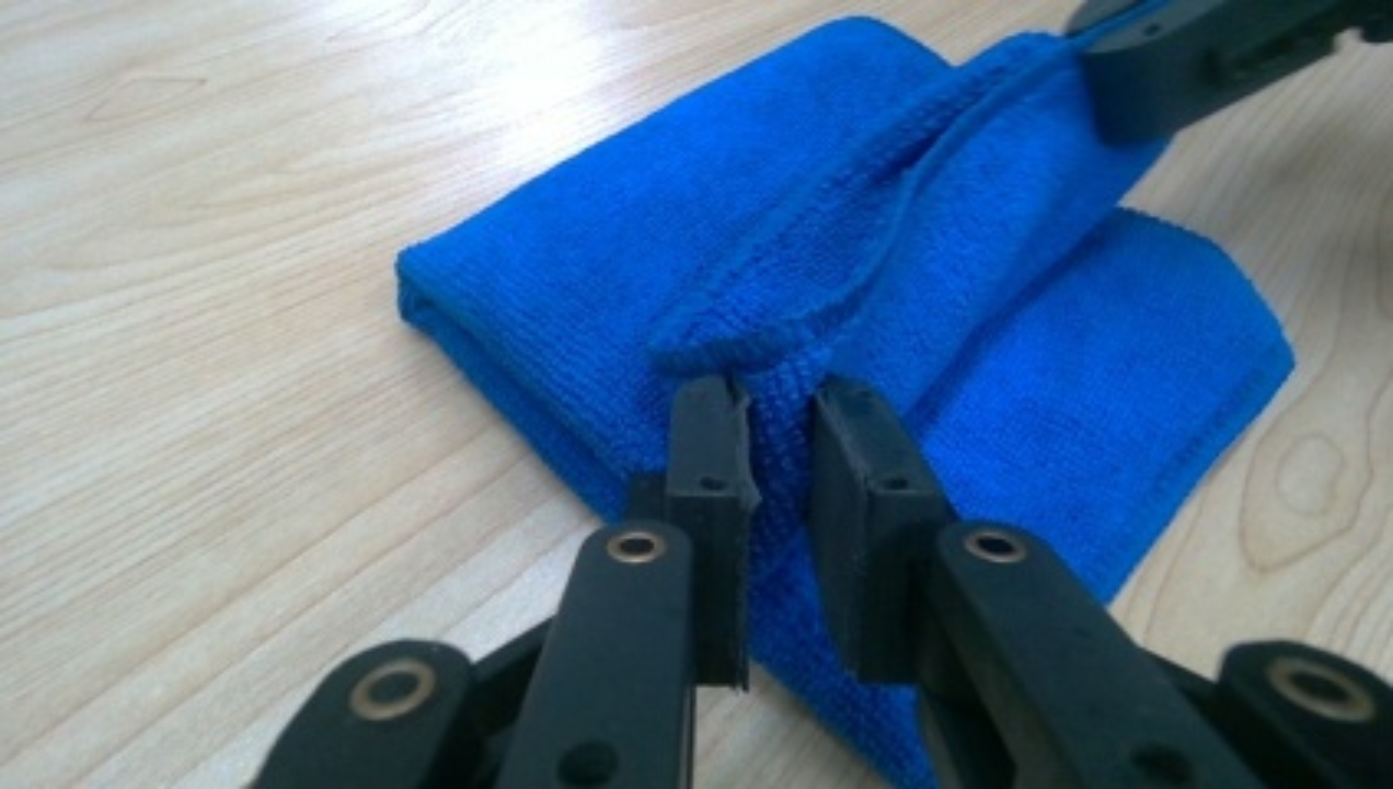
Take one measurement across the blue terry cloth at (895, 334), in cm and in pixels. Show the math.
True size: about 14.5 cm
Edges: (662, 108), (1132, 563)
Size in the image = sqrt((1132 - 662)^2 + (563 - 108)^2) = 654 px
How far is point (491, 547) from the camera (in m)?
0.136
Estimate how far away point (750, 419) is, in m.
0.101
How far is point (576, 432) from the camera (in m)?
0.132
